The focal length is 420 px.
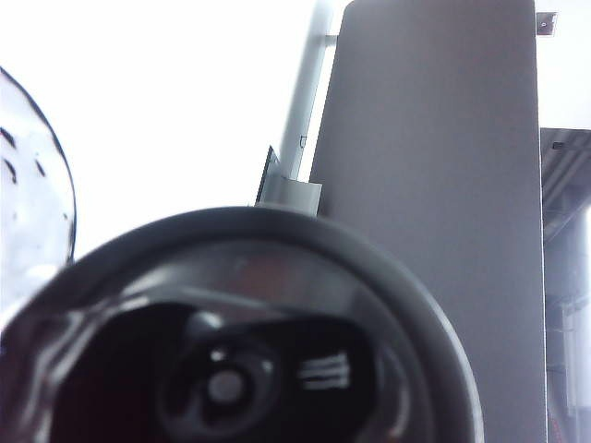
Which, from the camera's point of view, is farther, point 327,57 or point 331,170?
point 327,57

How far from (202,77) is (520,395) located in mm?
458

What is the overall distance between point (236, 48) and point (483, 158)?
0.358m

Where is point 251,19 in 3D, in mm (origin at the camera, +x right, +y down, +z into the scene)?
(-51, -209, 440)

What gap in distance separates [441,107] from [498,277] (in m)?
0.259

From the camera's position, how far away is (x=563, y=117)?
2.106 meters

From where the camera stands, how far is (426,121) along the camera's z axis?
613 mm

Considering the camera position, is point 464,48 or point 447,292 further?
point 464,48

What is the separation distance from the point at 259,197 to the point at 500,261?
304 mm

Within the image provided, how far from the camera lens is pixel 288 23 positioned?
550mm

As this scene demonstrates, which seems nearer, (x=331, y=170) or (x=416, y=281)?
(x=416, y=281)

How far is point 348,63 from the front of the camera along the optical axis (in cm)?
68.6

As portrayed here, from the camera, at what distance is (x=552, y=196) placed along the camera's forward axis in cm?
387.1

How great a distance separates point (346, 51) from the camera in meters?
0.696

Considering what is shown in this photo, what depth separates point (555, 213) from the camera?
12.959 feet

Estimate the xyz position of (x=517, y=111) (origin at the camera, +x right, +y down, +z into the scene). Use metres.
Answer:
(0.301, -0.152, 0.586)

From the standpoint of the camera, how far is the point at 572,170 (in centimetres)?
368.4
